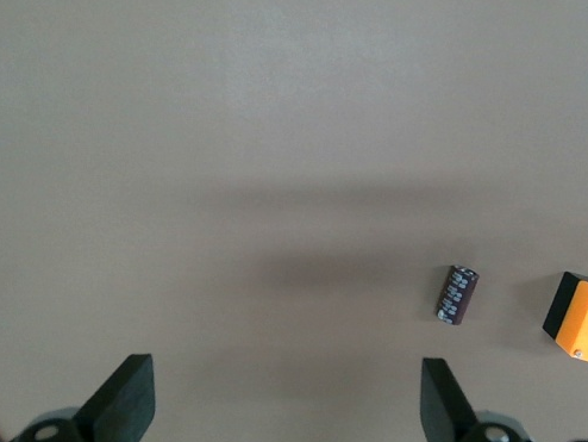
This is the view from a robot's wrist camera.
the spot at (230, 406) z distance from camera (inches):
22.7
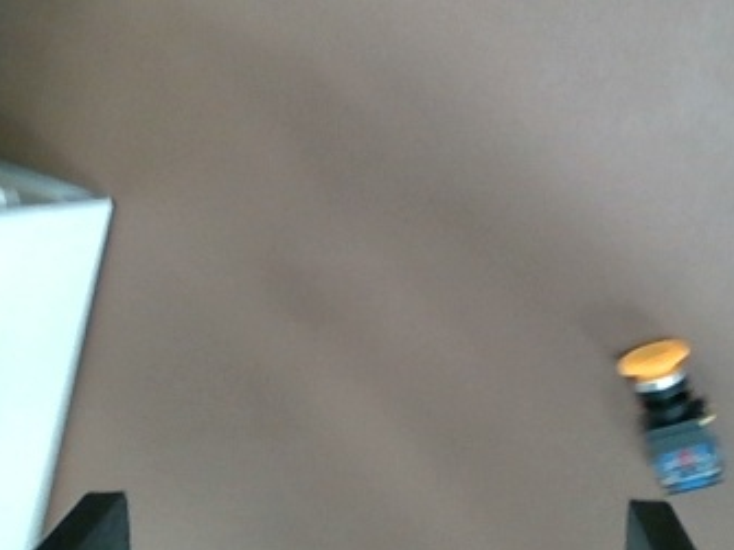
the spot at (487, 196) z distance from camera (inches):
19.8
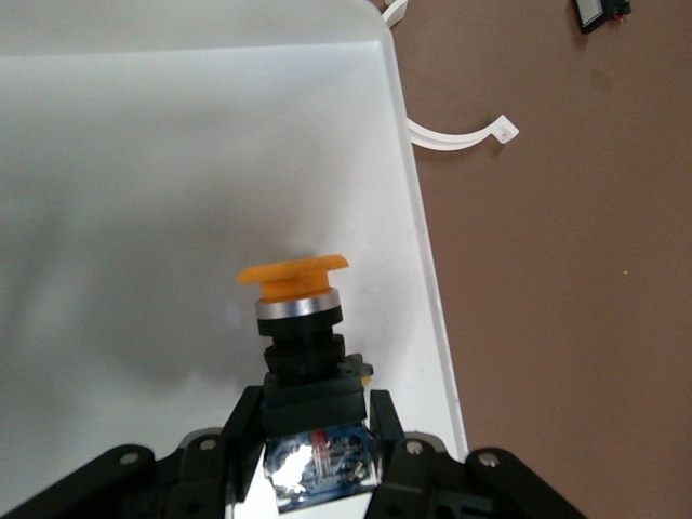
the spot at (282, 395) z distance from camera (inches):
5.2
